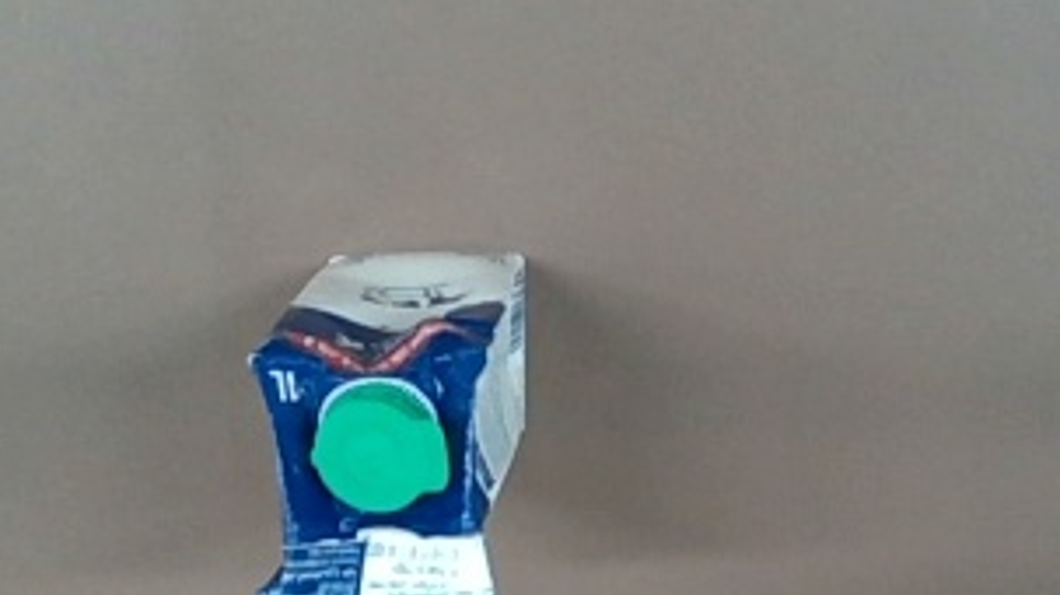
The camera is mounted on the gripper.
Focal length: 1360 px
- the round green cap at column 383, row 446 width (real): 0.03 meters
